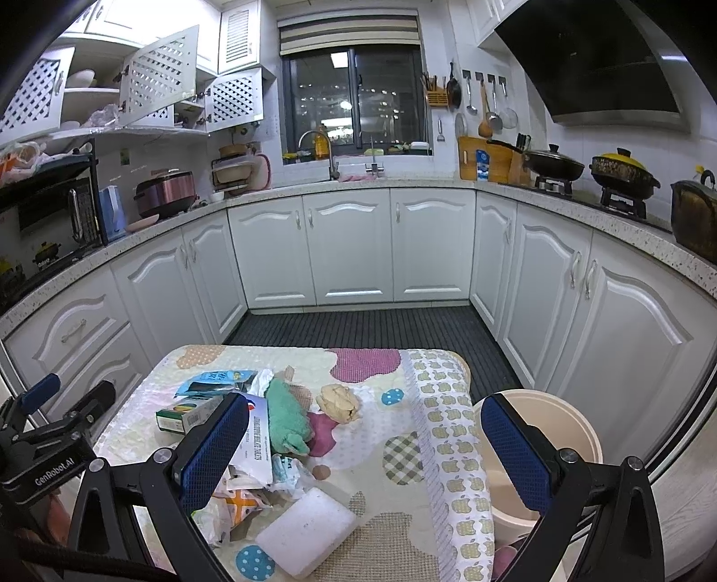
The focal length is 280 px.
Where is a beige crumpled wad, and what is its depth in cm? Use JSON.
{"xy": [339, 403], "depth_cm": 32.4}
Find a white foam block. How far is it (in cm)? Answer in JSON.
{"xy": [307, 531], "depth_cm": 18.9}
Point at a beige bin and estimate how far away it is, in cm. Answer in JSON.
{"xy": [551, 425], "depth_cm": 40.2}
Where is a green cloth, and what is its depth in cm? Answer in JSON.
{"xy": [287, 414], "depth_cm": 29.8}
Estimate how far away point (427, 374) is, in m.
0.404
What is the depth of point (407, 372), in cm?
41.4
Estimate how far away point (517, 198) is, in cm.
83.1
